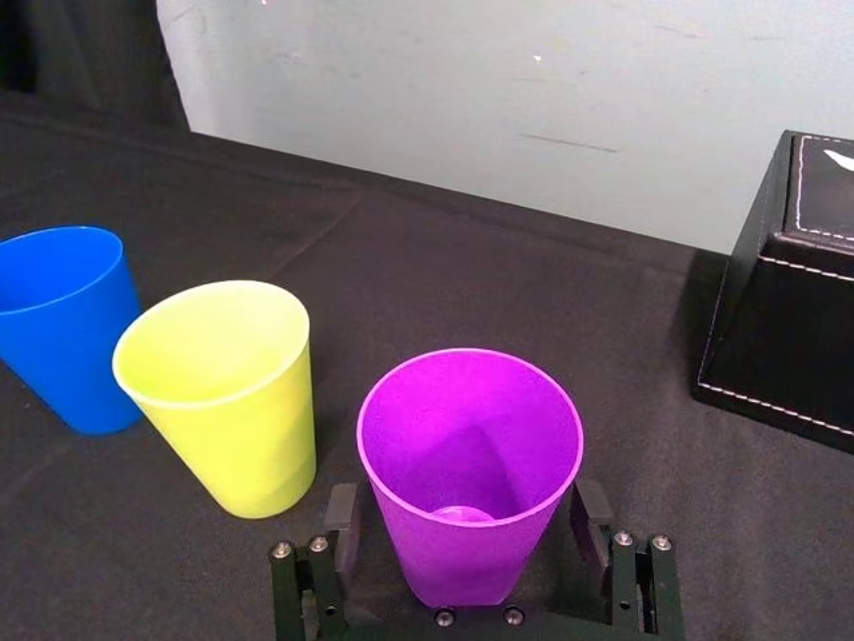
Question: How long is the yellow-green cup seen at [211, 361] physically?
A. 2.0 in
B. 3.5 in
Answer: B

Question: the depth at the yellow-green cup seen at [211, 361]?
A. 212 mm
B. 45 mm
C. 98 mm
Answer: A

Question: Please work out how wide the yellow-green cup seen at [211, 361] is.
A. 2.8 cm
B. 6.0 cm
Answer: B

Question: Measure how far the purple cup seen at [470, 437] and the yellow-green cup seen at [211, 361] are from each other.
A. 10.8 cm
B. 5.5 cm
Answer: A

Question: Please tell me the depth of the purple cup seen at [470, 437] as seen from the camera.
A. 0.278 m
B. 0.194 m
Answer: B

